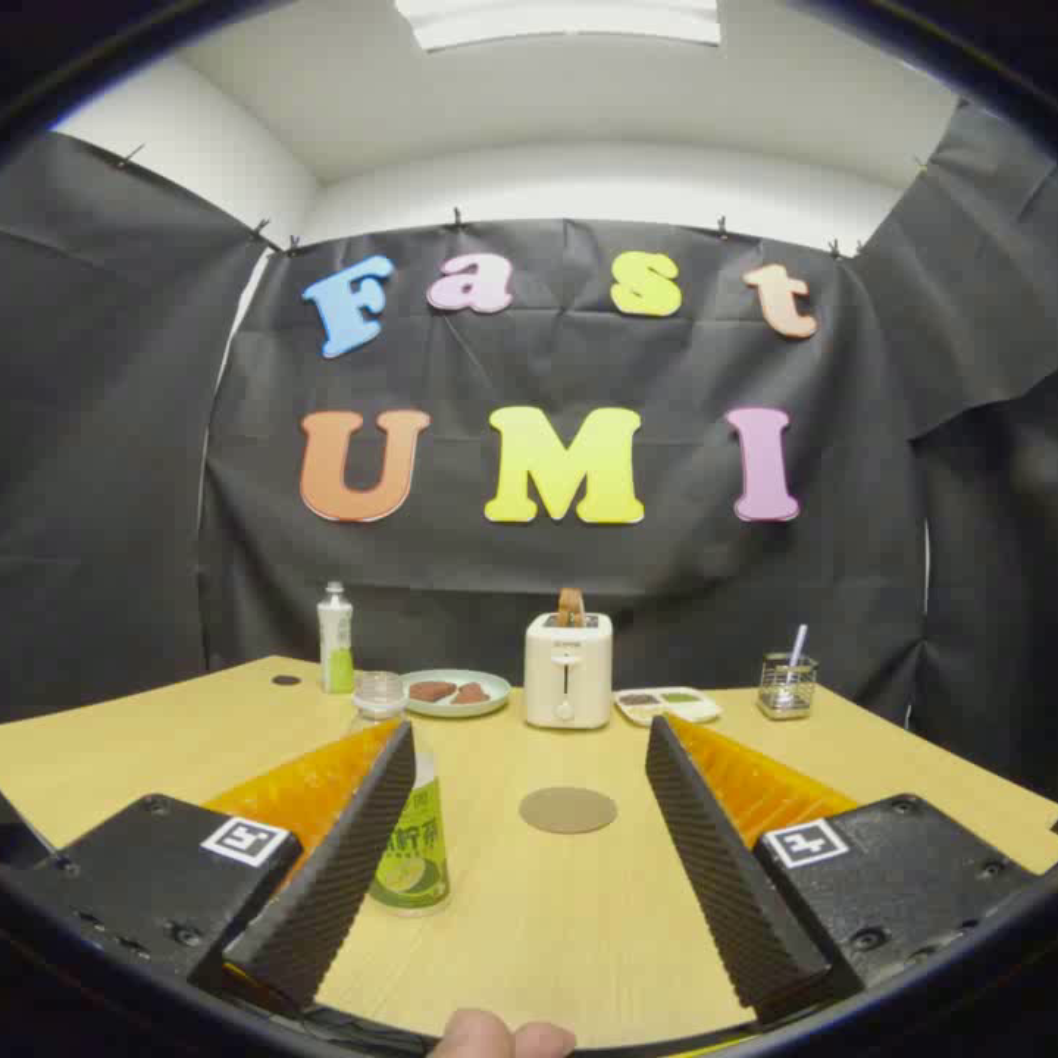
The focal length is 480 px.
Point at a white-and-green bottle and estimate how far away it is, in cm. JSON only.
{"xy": [337, 639], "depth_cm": 70.6}
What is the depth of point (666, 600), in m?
0.940
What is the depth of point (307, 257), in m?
1.054
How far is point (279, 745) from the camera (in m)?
0.448
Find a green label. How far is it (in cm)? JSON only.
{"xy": [413, 845], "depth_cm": 19.8}
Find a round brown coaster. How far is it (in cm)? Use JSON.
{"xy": [567, 810], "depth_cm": 37.0}
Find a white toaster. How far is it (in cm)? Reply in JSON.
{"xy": [567, 670], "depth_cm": 62.0}
